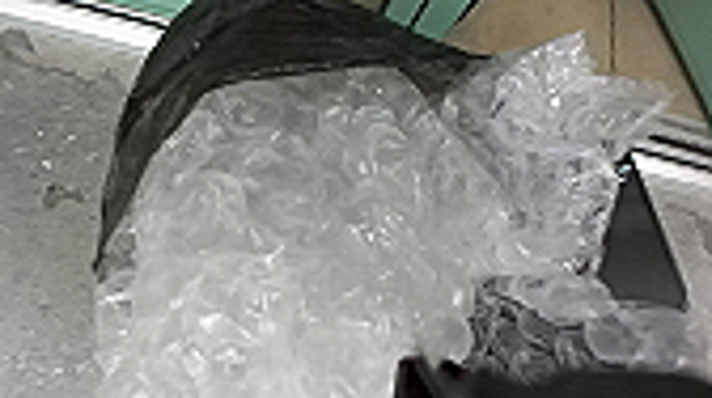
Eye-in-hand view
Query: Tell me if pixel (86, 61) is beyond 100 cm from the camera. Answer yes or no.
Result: no
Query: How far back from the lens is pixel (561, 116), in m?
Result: About 0.19 m.
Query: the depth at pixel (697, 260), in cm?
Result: Roughly 95 cm from the viewpoint.
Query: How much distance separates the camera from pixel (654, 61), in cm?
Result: Depth: 104 cm.
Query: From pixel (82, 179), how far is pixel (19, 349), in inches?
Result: It's about 10 in.
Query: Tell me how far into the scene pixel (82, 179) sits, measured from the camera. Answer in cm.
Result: Close to 61 cm.
